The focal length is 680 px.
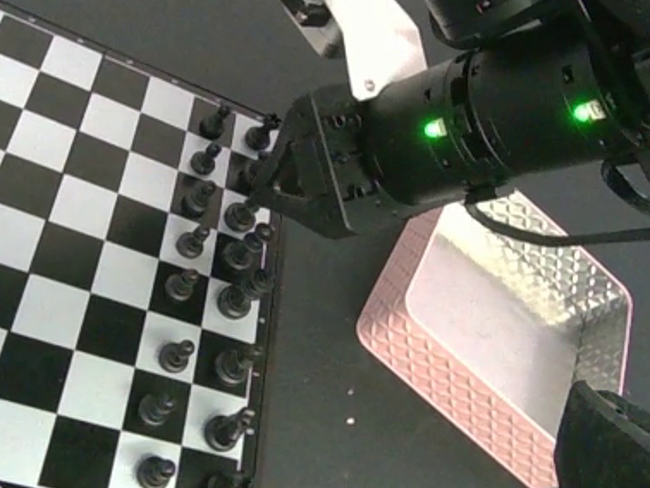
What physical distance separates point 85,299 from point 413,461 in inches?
8.75

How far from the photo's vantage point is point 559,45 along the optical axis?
0.233 meters

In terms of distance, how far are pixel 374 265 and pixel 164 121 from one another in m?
0.176

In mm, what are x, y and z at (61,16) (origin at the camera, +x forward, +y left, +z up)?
(421, 175, 151)

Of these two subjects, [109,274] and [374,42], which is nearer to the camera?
[374,42]

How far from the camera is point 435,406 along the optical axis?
0.454 meters

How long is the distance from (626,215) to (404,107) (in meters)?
0.499

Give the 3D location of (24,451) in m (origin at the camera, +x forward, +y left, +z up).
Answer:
(0.291, 0.133, -0.092)

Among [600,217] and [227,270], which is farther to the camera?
[600,217]

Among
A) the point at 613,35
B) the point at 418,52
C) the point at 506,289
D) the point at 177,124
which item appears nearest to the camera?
the point at 613,35

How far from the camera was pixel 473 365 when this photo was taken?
0.492m

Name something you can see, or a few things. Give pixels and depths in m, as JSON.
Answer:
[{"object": "board", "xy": [43, 256], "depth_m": 0.332}, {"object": "pink tin", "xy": [508, 342], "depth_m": 0.521}]

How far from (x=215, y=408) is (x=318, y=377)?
0.270 feet

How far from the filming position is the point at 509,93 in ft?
0.807

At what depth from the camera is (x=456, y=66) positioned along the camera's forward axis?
0.885 feet

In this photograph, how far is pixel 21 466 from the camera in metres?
0.288

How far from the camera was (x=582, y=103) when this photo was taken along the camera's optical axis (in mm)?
231

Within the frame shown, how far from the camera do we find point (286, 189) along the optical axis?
0.357 metres
